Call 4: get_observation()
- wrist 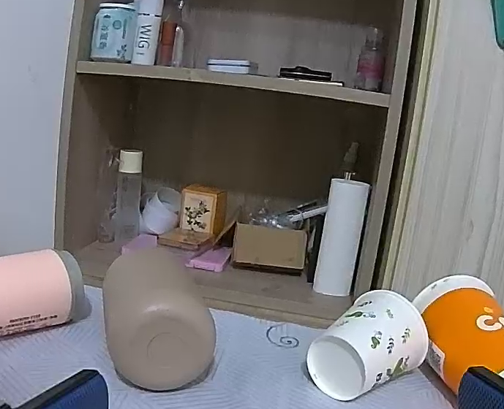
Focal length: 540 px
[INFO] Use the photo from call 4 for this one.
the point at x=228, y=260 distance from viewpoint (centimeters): 90.2
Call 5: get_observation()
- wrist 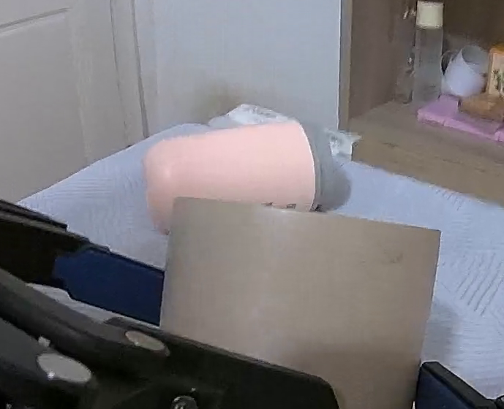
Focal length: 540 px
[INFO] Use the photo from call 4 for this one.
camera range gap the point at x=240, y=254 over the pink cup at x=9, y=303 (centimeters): 50.5
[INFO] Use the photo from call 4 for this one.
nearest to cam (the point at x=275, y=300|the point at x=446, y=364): point at x=446, y=364
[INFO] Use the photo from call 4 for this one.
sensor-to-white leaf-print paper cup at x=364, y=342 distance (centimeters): 36.7
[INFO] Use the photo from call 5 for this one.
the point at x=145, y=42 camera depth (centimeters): 149.3
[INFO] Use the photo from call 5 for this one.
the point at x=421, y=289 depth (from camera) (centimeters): 11.7
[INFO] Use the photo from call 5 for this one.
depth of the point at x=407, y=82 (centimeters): 82.9
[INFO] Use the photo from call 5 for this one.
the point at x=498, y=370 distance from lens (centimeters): 23.3
